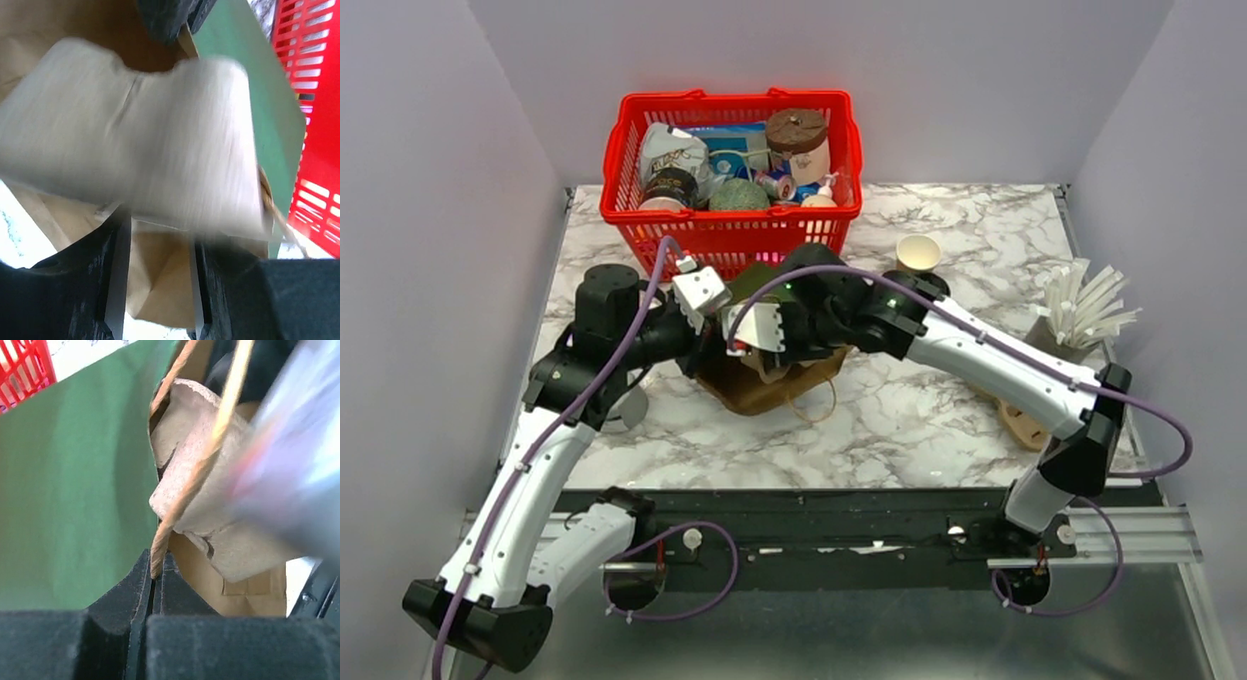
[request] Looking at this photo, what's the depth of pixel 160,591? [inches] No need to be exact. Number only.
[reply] 4
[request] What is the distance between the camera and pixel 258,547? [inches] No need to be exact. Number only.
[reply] 5
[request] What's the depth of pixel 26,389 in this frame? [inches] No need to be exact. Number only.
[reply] 16
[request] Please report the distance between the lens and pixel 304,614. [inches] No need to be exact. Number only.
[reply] 16
